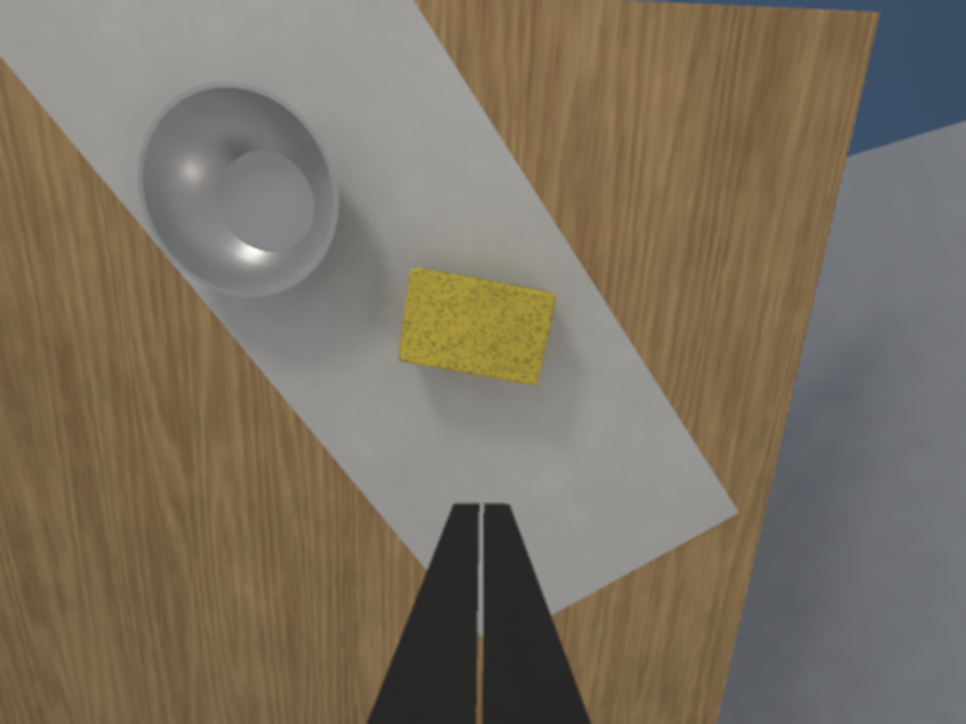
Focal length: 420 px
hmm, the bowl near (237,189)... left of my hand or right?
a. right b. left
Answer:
b.
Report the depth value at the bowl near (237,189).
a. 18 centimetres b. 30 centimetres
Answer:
b.
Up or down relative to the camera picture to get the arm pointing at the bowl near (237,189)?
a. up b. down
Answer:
a.
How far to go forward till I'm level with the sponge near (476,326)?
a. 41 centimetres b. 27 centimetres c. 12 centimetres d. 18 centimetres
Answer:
d.
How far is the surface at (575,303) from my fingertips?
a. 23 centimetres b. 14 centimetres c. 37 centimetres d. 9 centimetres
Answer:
a.
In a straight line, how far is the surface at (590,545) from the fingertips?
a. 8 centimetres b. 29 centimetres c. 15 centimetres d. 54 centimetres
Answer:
b.
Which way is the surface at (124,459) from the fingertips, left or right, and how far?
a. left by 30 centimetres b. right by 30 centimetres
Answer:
a.
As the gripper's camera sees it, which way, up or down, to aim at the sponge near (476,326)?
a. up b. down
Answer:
a.
